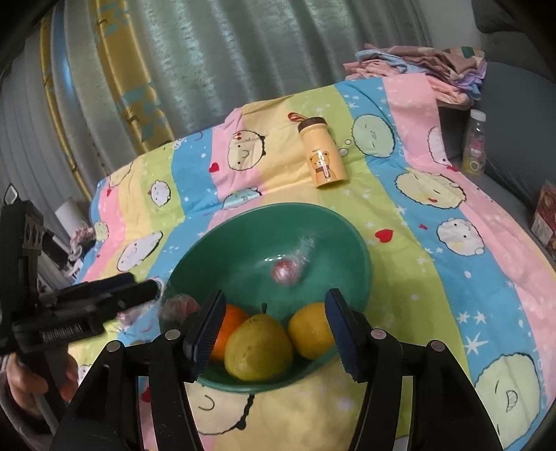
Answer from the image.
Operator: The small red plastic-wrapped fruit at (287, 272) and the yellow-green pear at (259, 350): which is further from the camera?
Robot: small red plastic-wrapped fruit
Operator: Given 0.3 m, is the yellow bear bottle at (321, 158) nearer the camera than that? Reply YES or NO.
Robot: NO
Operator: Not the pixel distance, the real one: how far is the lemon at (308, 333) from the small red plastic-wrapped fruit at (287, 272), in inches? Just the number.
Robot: 4.1
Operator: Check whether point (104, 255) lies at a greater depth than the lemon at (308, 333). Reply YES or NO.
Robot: YES
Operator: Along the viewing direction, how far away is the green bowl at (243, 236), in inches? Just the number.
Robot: 10.8
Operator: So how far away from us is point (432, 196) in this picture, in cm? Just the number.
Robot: 31.1
